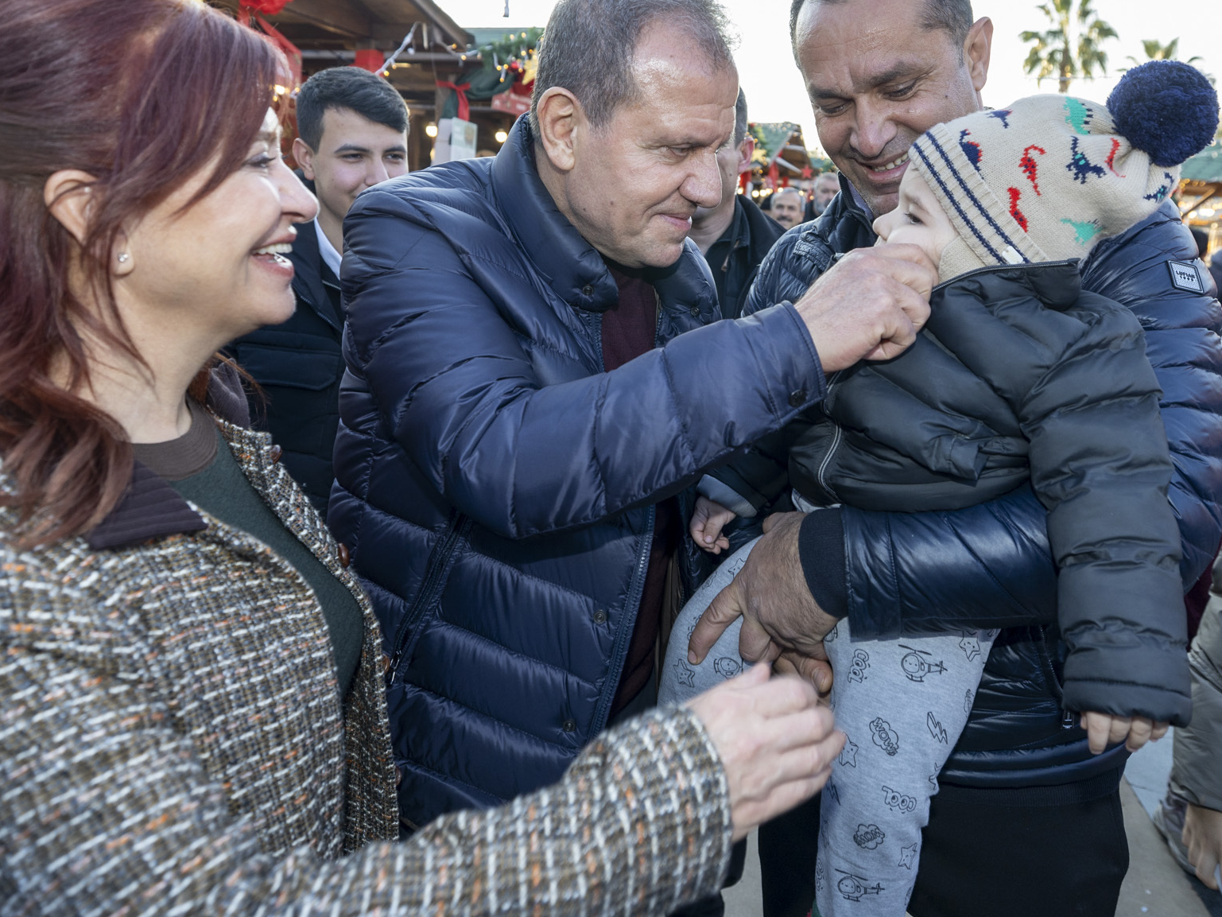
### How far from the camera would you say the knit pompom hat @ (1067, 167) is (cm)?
113.5

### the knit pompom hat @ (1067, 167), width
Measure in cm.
16.4

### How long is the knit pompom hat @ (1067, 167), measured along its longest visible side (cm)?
30.3

